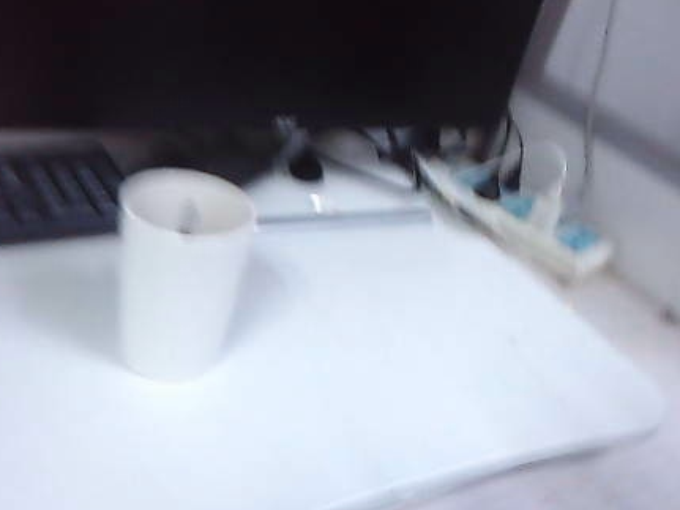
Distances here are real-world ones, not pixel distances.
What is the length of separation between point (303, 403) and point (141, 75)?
294 millimetres

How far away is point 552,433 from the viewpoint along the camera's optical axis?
0.541 meters

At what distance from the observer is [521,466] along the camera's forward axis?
51.4 cm

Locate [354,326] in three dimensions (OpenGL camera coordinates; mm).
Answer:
(12, -60, -598)

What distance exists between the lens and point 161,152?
0.708 m

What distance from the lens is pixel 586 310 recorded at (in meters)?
0.798

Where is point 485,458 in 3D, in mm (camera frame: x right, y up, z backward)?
(103, -145, -501)

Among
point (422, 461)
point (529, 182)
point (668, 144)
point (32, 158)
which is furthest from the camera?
point (529, 182)

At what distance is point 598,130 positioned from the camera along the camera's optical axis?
92.1cm

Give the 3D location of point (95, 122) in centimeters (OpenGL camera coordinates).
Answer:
(-19.8, 10.7, -59.1)

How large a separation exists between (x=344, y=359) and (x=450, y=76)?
1.108 feet

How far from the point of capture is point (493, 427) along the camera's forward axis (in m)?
0.531

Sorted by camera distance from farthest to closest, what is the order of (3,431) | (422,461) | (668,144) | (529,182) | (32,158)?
(529,182) → (668,144) → (32,158) → (422,461) → (3,431)

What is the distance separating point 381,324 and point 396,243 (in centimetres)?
14.7

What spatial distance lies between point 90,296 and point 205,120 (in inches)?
7.39

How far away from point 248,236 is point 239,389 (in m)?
0.119

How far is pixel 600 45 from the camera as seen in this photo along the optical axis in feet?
2.994

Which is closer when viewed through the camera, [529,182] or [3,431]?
[3,431]

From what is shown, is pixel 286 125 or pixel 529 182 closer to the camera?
pixel 286 125

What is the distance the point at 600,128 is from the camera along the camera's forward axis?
919 millimetres

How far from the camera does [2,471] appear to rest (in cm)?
39.9

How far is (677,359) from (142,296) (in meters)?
0.555
